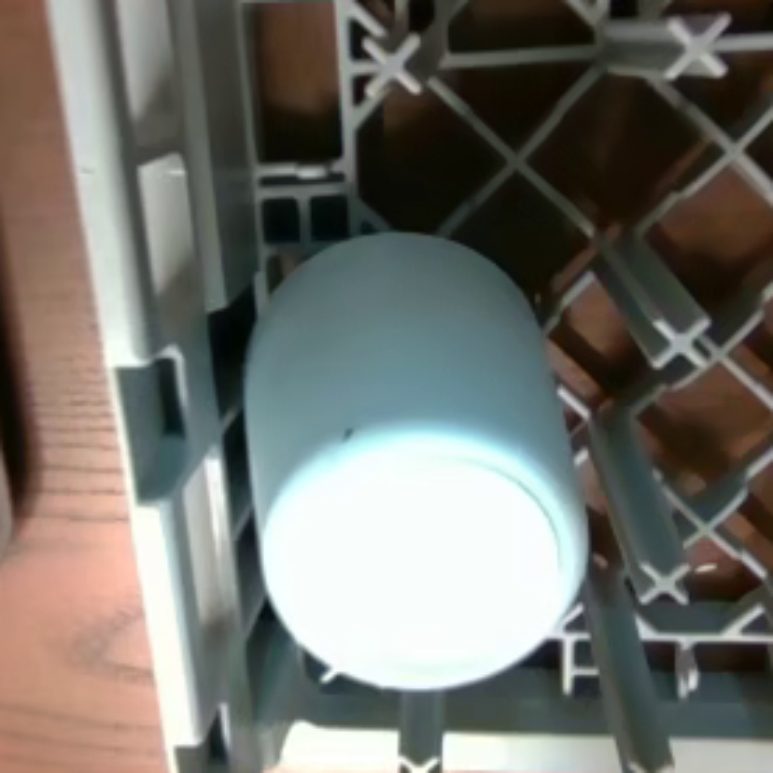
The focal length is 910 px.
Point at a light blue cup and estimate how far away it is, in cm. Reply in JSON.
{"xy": [407, 474], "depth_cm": 14.9}
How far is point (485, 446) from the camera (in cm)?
14.9
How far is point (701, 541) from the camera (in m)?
0.281
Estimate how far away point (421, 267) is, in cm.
20.3
